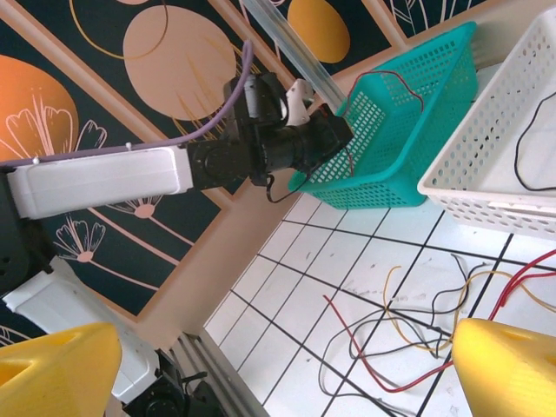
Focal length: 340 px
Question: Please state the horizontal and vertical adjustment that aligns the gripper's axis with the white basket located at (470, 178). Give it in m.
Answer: 0.252 metres right, 0.089 metres down

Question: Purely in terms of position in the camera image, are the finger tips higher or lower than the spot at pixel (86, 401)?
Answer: higher

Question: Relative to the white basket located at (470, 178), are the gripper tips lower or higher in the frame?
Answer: lower

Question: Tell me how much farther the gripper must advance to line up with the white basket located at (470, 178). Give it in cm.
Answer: 35.7 centimetres

